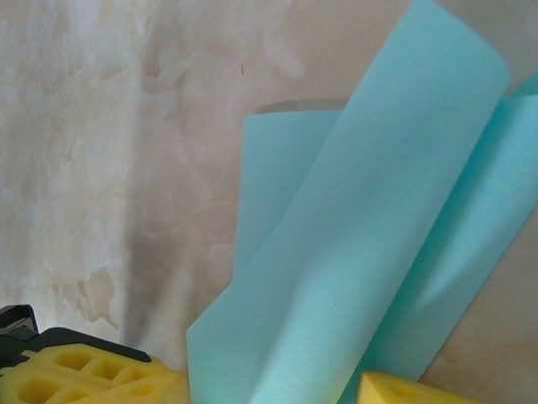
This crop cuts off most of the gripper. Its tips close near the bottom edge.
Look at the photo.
Alignment to the paper at pixel (277, 345), two components please: lateral and vertical. Roughly is fine.
right 0.00 metres, up 0.01 metres
